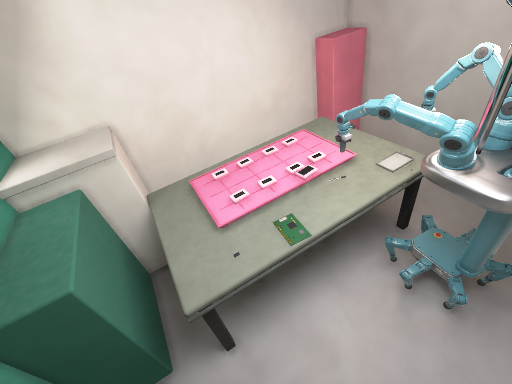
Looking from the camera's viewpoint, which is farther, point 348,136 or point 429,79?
point 429,79

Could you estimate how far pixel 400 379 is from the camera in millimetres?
1398

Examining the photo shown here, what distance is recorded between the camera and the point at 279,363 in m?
1.566

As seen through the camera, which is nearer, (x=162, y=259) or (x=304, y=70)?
(x=162, y=259)

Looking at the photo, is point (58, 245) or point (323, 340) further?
point (323, 340)

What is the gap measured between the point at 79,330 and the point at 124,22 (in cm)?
194.1

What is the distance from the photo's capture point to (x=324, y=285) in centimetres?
190.3

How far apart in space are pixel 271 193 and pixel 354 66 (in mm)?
1856

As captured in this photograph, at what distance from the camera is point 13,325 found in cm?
94.2

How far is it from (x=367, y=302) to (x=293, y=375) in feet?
2.289

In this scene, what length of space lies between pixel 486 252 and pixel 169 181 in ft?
8.102

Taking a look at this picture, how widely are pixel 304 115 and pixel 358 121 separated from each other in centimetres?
69.9

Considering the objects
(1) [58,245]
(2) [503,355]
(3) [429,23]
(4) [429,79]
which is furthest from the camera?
(4) [429,79]

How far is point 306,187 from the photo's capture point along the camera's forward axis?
1750 mm

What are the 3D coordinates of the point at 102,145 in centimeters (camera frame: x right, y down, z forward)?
(-104.4, -31.6, 168.1)

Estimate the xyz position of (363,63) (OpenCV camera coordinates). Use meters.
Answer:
(1.152, -1.377, 2.647)

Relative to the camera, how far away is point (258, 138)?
2781mm

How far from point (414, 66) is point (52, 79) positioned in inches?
114.70

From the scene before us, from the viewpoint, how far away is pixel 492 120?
112.7 centimetres

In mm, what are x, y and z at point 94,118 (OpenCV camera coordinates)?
(-1270, -578, 1942)

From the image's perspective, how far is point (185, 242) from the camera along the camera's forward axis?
1.559 m

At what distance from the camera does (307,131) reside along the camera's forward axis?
2304 mm

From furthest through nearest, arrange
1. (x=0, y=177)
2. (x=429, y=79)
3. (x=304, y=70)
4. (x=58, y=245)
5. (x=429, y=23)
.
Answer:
1. (x=304, y=70)
2. (x=429, y=79)
3. (x=429, y=23)
4. (x=0, y=177)
5. (x=58, y=245)
